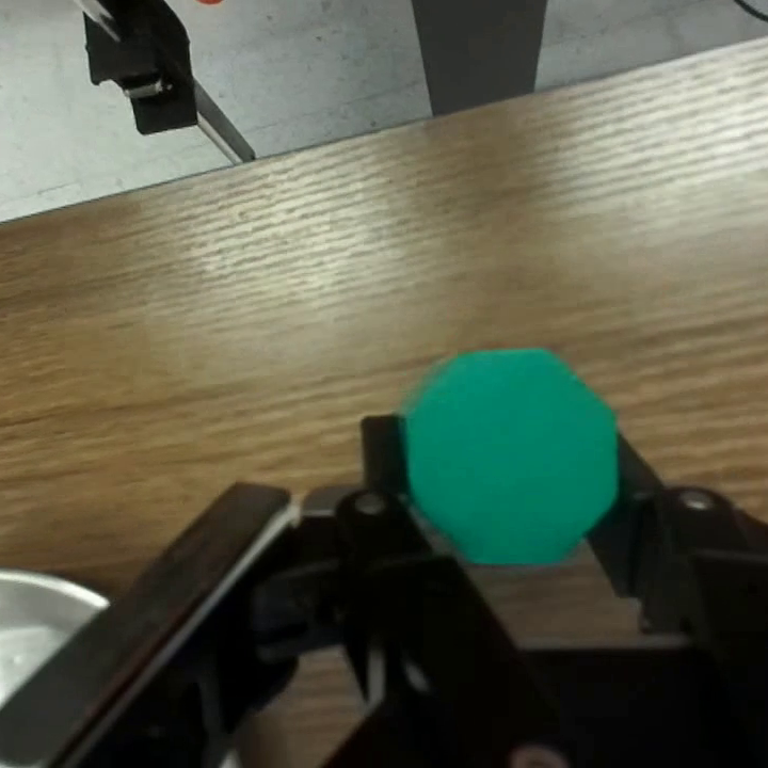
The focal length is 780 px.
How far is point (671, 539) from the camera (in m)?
0.12
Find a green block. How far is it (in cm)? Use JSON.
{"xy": [511, 456], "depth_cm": 13.8}
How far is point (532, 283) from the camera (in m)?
0.22
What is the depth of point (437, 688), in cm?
8.3
